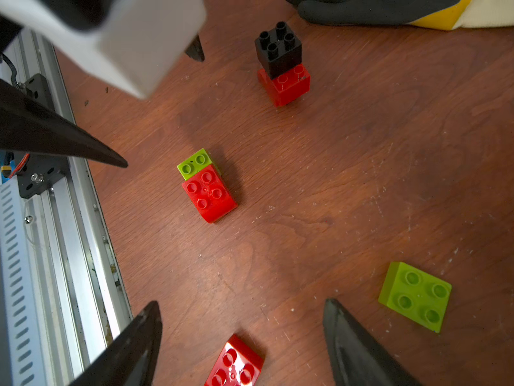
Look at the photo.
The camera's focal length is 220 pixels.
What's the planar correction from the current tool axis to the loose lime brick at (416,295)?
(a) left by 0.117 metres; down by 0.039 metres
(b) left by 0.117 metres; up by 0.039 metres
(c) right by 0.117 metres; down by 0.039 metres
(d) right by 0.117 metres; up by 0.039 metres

c

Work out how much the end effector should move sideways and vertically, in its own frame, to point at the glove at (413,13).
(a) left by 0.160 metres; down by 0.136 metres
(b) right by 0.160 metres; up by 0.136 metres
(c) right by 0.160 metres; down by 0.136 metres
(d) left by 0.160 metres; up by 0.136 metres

b

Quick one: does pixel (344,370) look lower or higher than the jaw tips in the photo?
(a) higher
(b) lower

b

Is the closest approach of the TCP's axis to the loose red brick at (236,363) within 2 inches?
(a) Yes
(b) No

b

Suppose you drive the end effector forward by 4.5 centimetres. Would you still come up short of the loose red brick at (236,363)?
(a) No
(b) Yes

a

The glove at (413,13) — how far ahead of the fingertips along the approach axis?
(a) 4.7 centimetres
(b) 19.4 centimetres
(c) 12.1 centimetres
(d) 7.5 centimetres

b

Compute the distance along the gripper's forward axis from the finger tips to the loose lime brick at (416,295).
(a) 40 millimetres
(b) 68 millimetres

a

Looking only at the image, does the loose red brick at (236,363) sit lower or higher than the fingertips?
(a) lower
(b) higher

a

